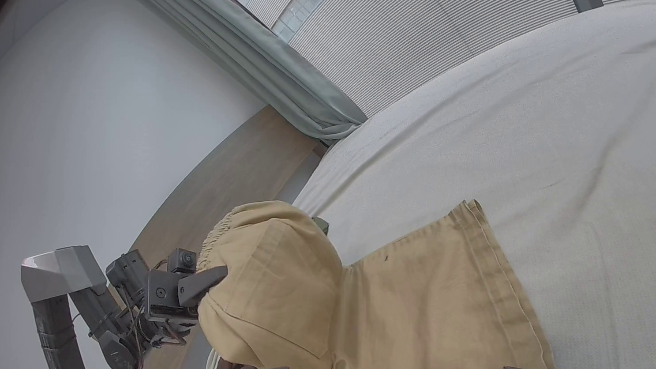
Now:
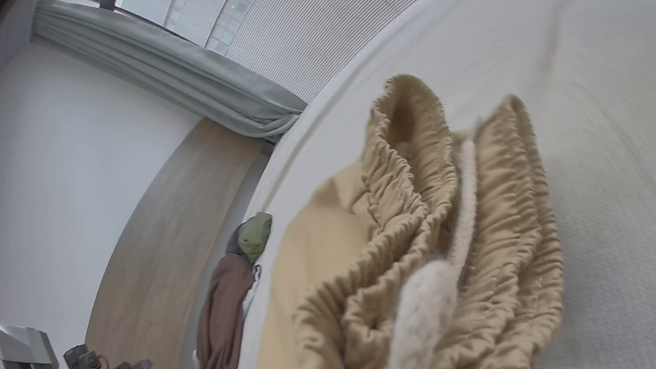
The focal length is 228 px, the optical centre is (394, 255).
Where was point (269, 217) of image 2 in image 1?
[326, 225]
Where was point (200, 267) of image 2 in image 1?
hidden
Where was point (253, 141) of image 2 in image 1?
[309, 139]
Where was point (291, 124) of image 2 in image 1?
[348, 133]
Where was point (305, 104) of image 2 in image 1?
[365, 118]
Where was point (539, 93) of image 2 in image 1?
[569, 228]
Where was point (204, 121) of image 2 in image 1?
[268, 109]
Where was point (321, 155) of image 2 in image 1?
[391, 191]
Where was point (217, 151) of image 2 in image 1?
[274, 141]
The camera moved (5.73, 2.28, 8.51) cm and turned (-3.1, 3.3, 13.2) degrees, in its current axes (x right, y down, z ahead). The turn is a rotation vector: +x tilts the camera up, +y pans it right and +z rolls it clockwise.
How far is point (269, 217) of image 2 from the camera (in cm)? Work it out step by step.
In image 1: (326, 225)
Lens distortion: too large to triangulate
Depth ≈ 46.6 cm
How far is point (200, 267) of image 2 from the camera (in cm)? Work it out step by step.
In image 1: hidden, so can't triangulate
Depth ≈ 75.4 cm
